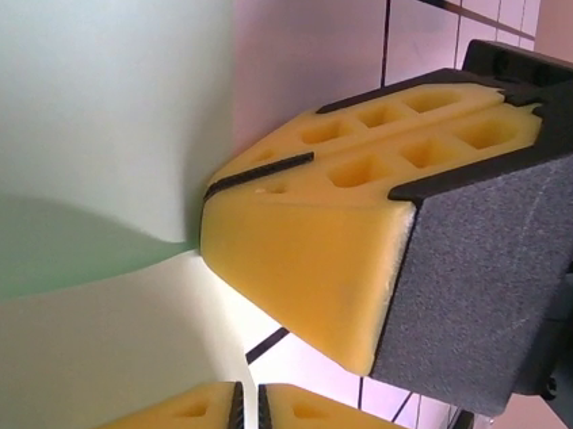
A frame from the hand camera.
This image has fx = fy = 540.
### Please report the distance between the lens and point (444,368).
approx. 101 mm

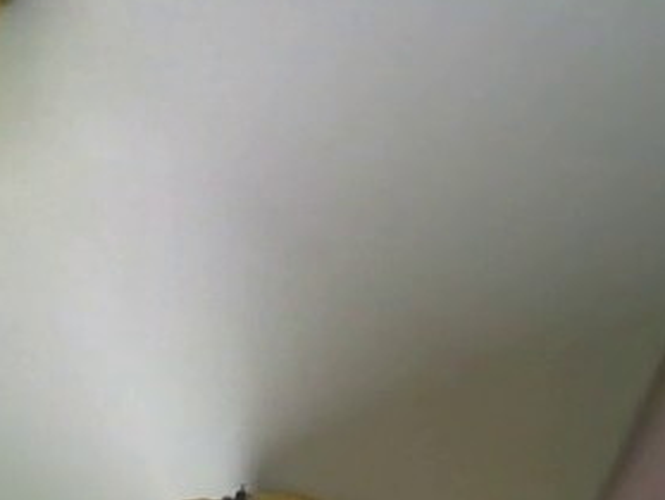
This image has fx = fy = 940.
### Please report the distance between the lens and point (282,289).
approx. 86 mm

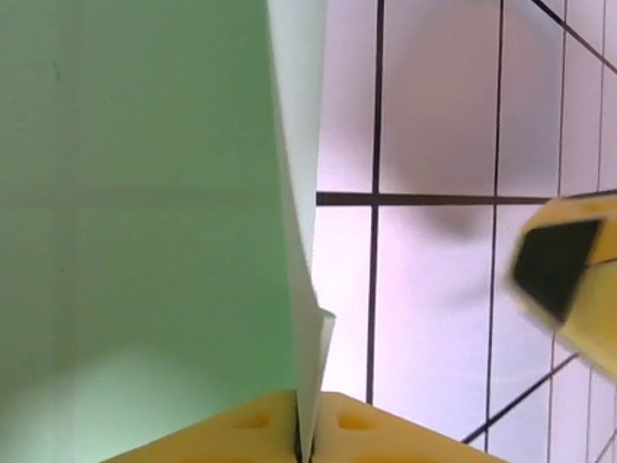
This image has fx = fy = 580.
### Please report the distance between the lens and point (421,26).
approx. 192 mm

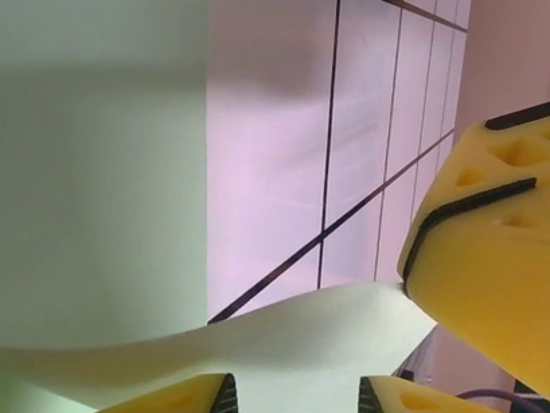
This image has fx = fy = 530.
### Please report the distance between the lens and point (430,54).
approx. 381 mm

